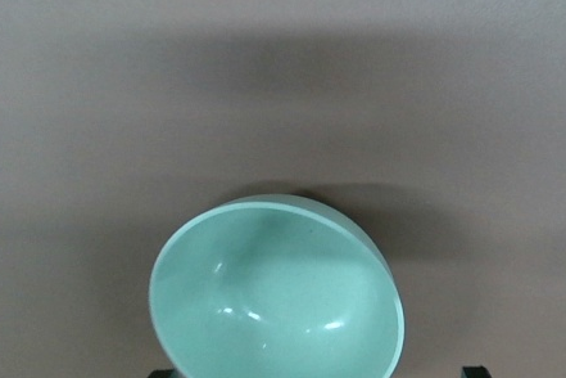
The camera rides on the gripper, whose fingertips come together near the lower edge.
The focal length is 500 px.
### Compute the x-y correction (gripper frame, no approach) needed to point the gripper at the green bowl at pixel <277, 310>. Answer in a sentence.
To line the gripper up with the green bowl at pixel <277, 310> in its own frame, it should move 1.4 inches to the left and 1.1 inches down.

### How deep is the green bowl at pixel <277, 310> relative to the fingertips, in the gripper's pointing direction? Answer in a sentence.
Measured along the approach axis, the fingertips are short of the green bowl at pixel <277, 310> by 5.6 inches.

